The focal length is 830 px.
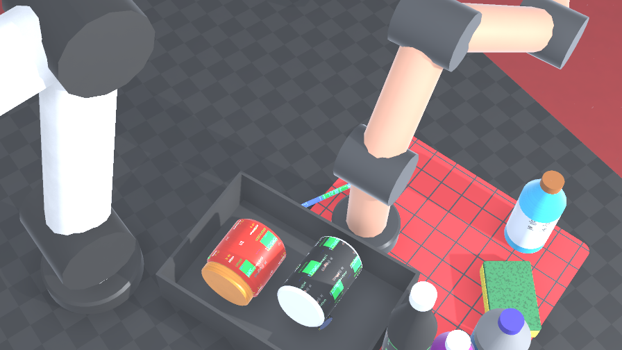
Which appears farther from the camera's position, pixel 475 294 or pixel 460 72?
pixel 460 72

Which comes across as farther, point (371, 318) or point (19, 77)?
point (371, 318)

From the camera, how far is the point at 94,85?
829mm

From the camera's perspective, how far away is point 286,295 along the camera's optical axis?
1.102 m

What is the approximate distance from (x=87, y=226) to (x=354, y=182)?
34.3cm

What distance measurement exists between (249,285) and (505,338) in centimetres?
34.3

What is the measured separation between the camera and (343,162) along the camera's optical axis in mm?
1074

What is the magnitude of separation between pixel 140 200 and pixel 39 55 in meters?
0.503

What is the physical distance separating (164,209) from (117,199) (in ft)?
0.247

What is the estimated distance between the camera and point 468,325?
1175 mm

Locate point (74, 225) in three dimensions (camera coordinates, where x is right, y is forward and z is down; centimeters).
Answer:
(-29.3, 102.8, 6.2)

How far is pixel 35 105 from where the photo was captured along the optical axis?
4.463 feet

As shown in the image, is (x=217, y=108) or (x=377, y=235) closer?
(x=377, y=235)

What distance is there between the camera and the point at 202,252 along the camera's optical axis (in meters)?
1.221

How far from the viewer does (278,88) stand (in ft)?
4.570

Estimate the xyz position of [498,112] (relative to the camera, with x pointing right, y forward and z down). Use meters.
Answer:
(0.311, 1.379, -0.104)

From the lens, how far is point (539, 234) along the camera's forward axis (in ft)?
3.896
